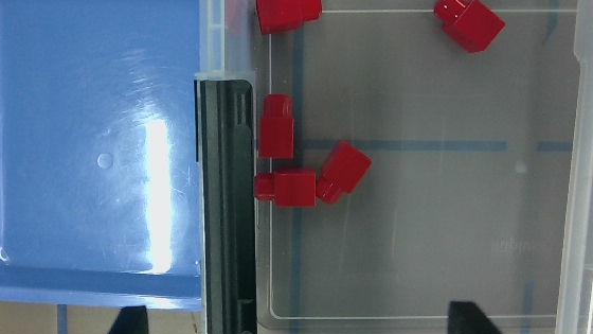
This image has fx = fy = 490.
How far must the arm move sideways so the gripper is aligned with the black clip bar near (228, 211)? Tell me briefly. 3.1 cm left to line up with the black clip bar near (228, 211).
